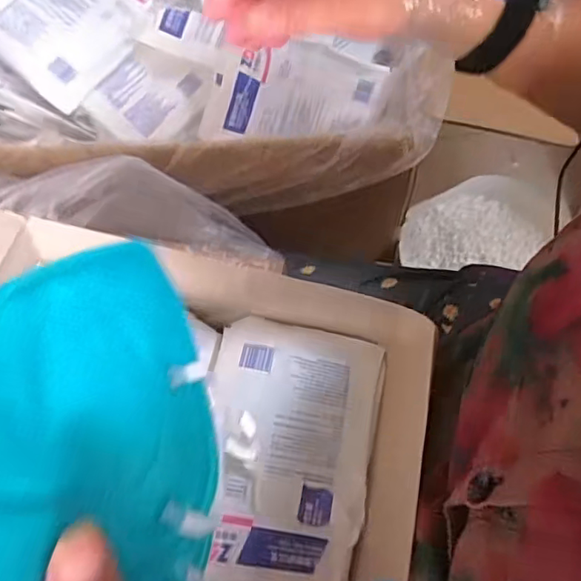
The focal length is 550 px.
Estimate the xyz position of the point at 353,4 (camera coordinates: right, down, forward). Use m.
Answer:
(0.037, -0.167, 0.311)

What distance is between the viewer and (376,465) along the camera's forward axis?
415 millimetres

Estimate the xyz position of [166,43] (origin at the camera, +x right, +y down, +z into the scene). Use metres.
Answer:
(-0.127, -0.257, 0.578)

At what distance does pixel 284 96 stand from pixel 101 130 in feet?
0.664

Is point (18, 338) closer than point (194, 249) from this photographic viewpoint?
Yes

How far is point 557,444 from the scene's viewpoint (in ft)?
0.659

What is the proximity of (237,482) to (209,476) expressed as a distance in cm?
16.7

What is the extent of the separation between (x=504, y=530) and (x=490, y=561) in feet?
0.045

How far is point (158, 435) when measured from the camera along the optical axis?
221 millimetres

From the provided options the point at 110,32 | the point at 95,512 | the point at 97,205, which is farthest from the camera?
the point at 110,32

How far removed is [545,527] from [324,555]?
0.232 metres

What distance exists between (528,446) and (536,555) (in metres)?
0.039

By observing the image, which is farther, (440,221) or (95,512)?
(440,221)

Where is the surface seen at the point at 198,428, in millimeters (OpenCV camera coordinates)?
(-37, 56, 239)

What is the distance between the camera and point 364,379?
0.435 m

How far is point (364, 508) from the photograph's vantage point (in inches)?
15.63

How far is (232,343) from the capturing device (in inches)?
16.97

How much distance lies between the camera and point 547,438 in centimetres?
20.6

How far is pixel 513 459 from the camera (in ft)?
0.720

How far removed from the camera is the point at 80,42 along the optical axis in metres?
0.577

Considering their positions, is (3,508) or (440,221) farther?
(440,221)

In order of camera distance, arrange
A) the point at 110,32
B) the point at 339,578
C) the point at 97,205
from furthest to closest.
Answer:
the point at 110,32
the point at 97,205
the point at 339,578

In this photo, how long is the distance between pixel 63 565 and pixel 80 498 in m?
0.024
